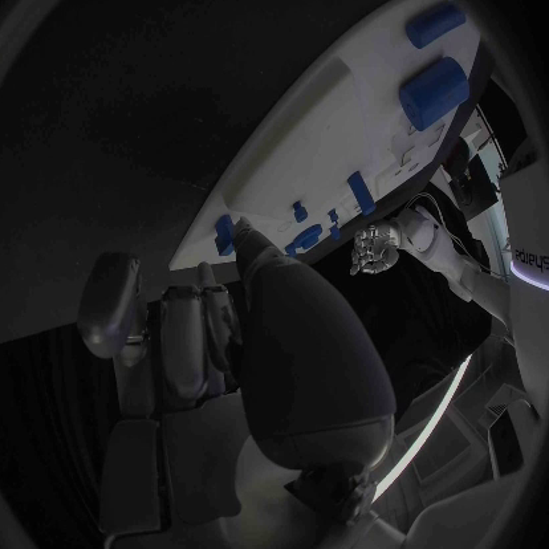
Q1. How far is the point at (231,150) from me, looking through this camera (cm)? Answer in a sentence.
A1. It's about 10.9 cm away.

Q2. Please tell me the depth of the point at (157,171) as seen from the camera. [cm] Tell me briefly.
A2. 8.9 cm, roughly.

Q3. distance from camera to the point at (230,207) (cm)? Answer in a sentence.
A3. I'd say 14.5 cm.

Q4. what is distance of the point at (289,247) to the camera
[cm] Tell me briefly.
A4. Close to 36.4 cm.

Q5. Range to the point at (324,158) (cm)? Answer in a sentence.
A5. Its depth is about 14.5 cm.

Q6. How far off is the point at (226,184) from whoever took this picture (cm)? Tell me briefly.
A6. Close to 12.4 cm.

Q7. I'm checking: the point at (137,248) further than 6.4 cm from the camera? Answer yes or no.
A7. Yes

